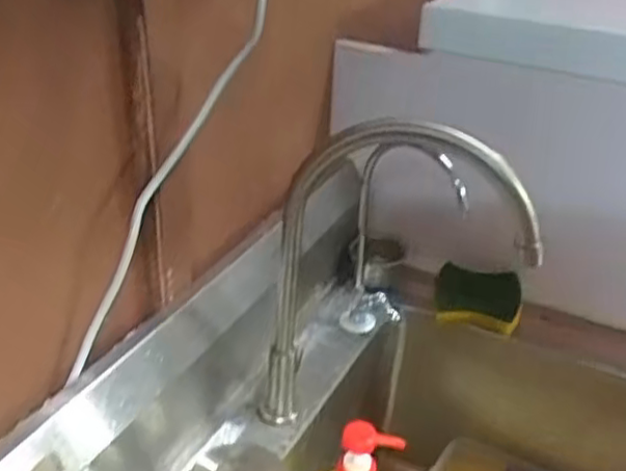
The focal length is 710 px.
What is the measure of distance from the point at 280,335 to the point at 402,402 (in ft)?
0.973

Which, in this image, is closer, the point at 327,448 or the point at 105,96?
the point at 105,96

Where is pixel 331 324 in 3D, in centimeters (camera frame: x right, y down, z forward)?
(2.2, 10.6, 84.0)

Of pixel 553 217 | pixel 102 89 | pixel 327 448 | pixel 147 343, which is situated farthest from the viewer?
pixel 327 448

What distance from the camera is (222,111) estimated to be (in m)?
0.920

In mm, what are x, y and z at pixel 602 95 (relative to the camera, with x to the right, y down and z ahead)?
(326, -158, 792)

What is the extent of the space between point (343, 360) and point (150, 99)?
1.212 ft

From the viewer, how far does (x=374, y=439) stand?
2.014 ft

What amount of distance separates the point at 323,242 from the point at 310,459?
1.013 ft

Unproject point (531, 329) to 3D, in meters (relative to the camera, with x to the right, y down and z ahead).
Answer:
(0.255, 0.109, 0.825)

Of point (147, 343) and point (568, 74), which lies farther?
point (568, 74)

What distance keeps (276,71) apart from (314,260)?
24.3cm

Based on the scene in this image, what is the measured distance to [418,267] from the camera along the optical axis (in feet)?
3.114

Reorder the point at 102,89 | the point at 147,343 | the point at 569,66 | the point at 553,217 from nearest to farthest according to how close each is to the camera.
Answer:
the point at 102,89, the point at 147,343, the point at 569,66, the point at 553,217

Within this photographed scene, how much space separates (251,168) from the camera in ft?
3.227

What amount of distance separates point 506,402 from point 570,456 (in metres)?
0.102

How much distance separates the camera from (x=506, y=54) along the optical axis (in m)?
0.802

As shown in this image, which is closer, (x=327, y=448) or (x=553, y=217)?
(x=553, y=217)

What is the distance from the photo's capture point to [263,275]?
717 millimetres

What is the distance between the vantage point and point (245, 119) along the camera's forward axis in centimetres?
92.1

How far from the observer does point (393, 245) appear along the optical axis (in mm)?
932

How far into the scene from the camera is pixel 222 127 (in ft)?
3.082

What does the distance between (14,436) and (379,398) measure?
1.645ft
